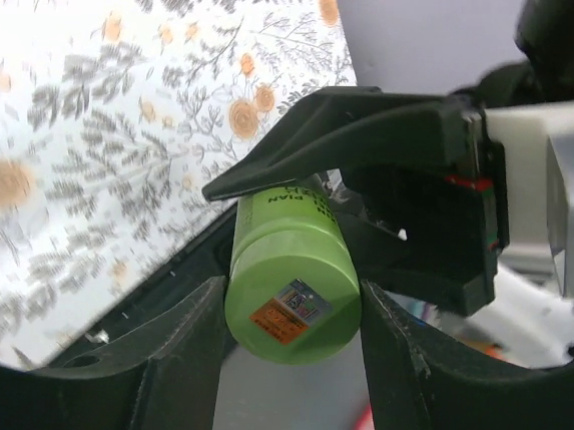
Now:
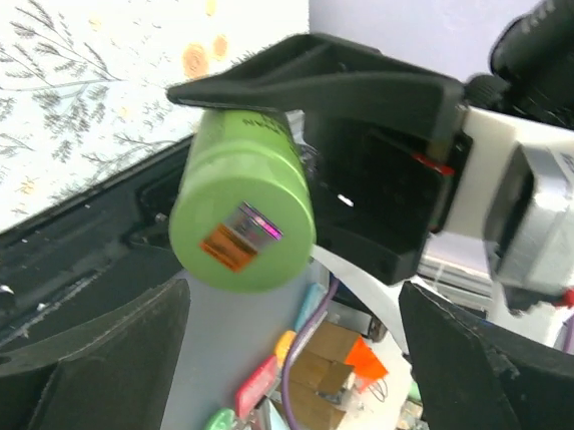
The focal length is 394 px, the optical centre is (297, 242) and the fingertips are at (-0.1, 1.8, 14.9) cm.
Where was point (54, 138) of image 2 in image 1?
[133, 222]
